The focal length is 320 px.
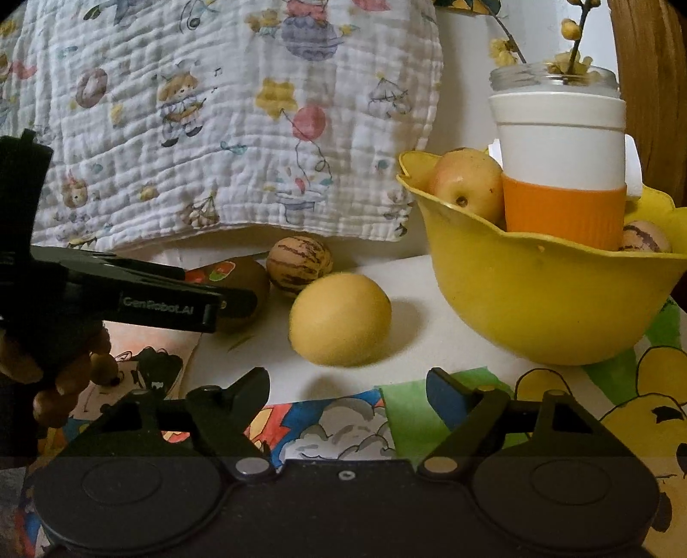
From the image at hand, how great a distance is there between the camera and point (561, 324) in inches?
5.04

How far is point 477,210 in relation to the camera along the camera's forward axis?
17.8 cm

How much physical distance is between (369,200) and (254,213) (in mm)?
88

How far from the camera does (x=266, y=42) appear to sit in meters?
0.163

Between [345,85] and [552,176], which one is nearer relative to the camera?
[552,176]

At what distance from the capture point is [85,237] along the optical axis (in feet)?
0.691

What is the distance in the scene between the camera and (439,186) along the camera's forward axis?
186 mm

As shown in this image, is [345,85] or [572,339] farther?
[345,85]

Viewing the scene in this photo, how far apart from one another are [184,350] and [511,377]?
231 mm

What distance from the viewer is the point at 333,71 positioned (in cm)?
17.9

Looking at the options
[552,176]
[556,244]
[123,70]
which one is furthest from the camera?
[123,70]

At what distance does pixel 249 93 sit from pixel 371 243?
0.161m

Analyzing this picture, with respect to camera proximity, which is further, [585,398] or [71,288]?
[585,398]

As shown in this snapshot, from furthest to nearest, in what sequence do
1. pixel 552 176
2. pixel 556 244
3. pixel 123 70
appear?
pixel 123 70, pixel 552 176, pixel 556 244

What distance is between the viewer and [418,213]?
264 millimetres

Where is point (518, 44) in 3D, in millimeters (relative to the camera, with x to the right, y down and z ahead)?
(119, -174, 146)

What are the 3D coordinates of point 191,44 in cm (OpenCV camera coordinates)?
(-11.2, -18.1, 15.7)

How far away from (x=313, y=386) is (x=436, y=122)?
21.9 cm

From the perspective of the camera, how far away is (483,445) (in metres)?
0.065

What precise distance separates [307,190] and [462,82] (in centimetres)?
16.1

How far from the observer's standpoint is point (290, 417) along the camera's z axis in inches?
6.50

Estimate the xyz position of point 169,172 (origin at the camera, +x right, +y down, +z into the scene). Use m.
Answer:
(-0.137, -0.095, 0.207)

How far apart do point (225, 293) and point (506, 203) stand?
0.574 feet
